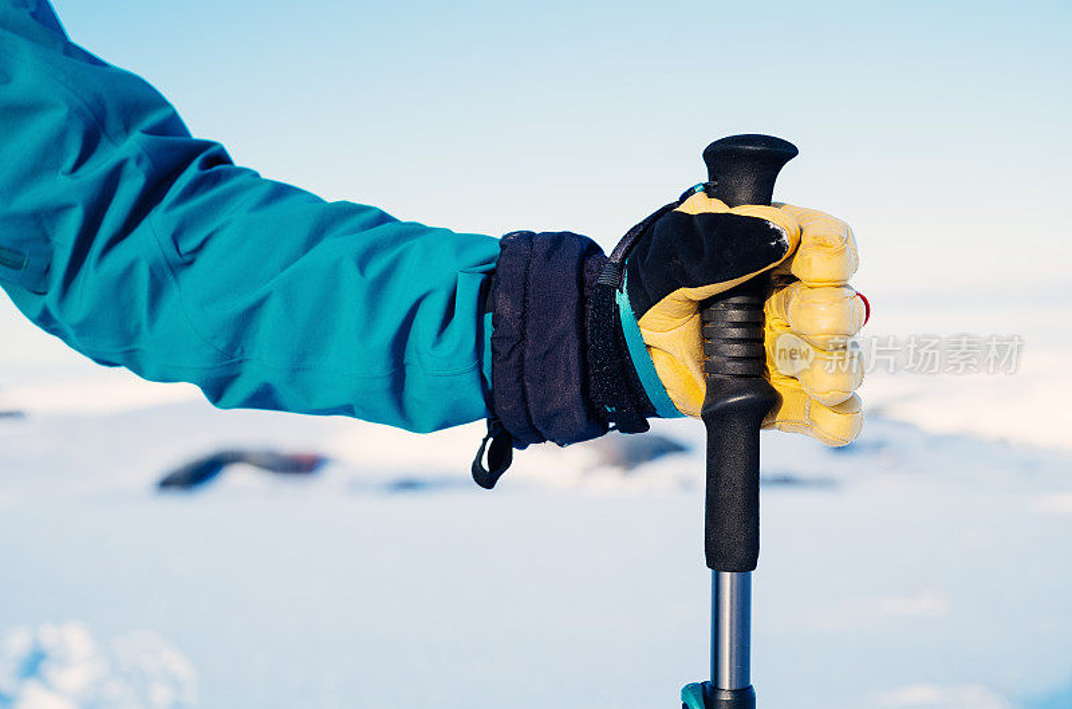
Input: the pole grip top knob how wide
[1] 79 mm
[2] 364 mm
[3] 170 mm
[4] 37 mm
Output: [4]
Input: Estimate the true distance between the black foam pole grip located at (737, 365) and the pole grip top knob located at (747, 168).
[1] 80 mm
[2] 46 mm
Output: [1]
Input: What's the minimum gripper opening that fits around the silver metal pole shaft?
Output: 17 mm
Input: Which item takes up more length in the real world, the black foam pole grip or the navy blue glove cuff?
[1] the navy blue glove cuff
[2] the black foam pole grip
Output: [2]
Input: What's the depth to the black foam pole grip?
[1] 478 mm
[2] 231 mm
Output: [1]
